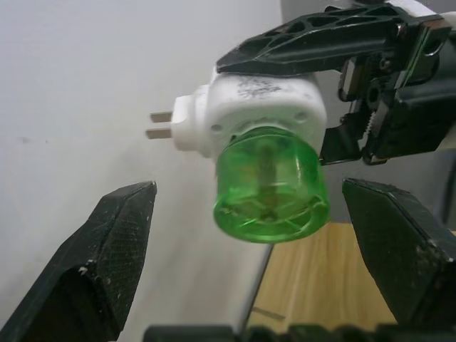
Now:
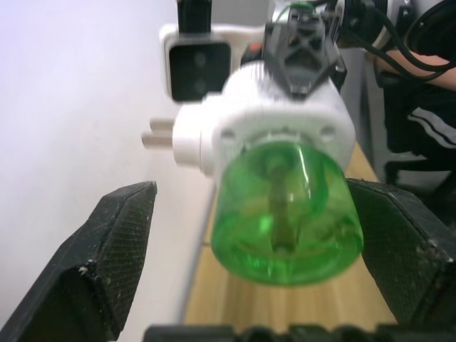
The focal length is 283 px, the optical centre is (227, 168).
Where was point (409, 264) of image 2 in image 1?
on the gripper
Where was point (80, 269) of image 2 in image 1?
on the gripper
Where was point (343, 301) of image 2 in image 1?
out of view
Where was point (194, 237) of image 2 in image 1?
[247, 292]
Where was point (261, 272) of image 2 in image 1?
moved
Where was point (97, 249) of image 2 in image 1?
on the gripper
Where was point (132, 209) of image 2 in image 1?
on the gripper
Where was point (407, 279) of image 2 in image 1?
on the gripper
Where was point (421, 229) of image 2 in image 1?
on the gripper
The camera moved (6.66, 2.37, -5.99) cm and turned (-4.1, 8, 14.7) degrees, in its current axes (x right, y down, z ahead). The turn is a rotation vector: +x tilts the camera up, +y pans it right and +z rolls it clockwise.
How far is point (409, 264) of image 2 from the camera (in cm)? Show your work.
Match in image 1: it moves with the camera, so can't triangulate
Depth by eye ≈ 6.7 cm
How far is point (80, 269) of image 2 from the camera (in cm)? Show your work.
Match in image 1: it moves with the camera, so can't triangulate
Depth by eye ≈ 5.8 cm
